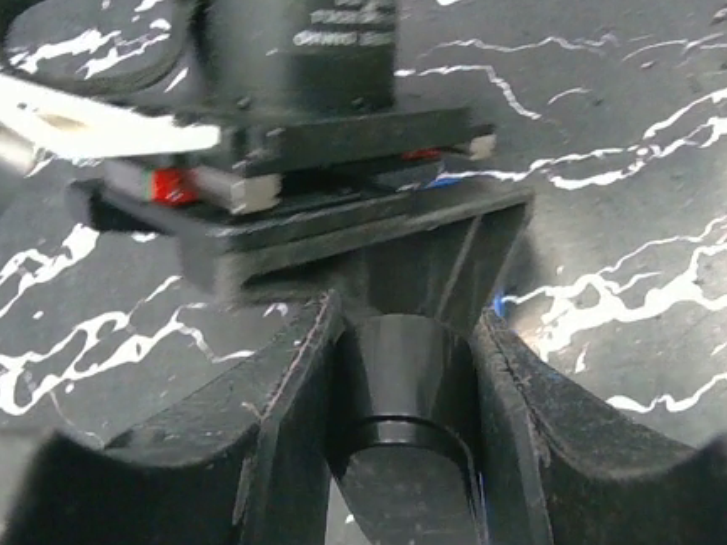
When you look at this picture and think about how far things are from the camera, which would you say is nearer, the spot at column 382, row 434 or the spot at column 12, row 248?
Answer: the spot at column 382, row 434
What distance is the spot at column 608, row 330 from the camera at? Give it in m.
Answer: 0.246 metres
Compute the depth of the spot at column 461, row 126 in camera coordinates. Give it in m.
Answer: 0.177 metres
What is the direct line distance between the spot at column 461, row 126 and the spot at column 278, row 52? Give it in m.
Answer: 0.054 metres
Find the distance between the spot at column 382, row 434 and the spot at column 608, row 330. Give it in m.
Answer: 0.157 metres
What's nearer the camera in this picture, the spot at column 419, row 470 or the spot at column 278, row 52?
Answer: the spot at column 419, row 470
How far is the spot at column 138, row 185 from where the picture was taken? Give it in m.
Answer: 0.153 metres
